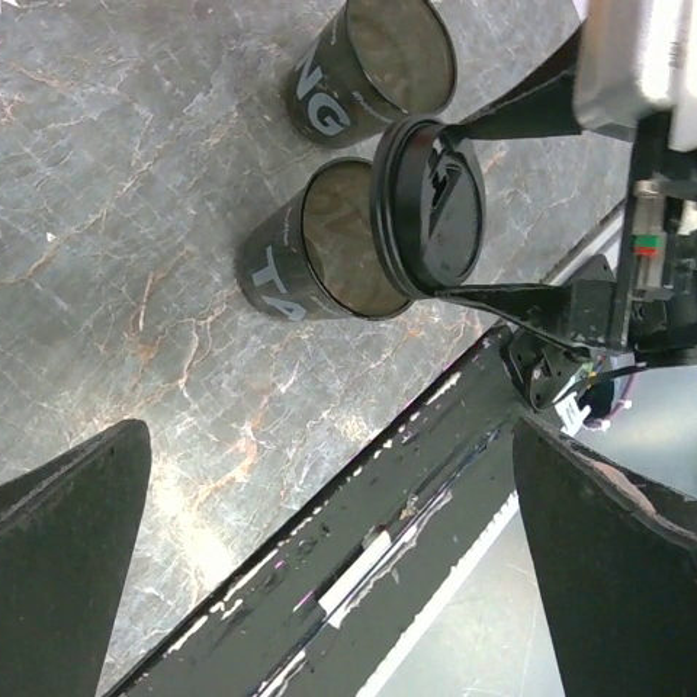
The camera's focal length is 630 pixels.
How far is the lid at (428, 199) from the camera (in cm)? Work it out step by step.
Real span ≈ 8.2 cm
Edges: (428, 118), (428, 296)
Apparent span = 296 - 118 = 178 px
Distance = focal length × real span / apparent span = 630 × 8.2 / 178 = 29.0 cm
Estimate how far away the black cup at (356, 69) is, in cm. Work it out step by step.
Real span ≈ 11.2 cm
Edges: (284, 97), (448, 34)
Apparent span = √((448 - 284)² + (97 - 34)²) = 176 px
Distance = focal length × real span / apparent span = 630 × 11.2 / 176 = 40.1 cm
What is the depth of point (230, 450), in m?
0.38
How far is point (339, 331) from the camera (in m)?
0.44
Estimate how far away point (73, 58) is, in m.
0.35
